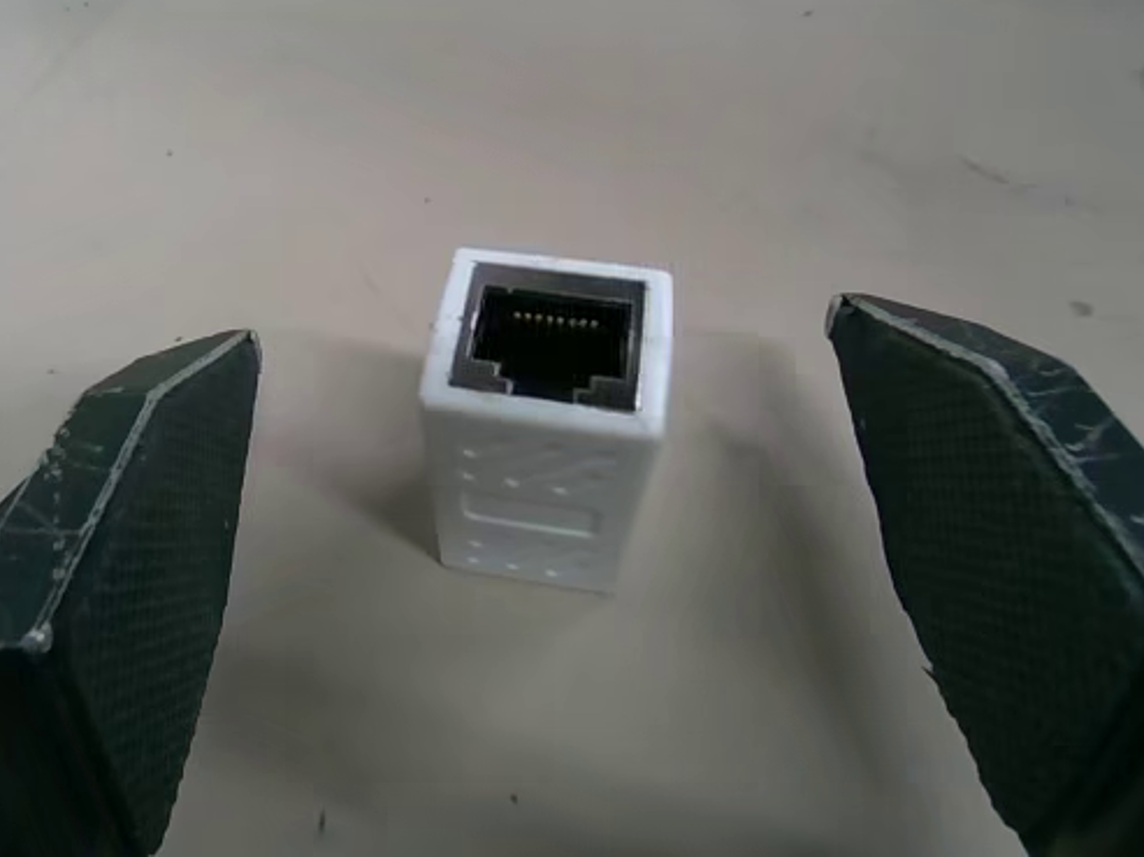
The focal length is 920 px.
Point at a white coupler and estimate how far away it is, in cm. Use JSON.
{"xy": [548, 414], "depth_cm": 7.8}
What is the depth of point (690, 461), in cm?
10.4
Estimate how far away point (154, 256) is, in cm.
12.9
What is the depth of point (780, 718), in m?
0.085
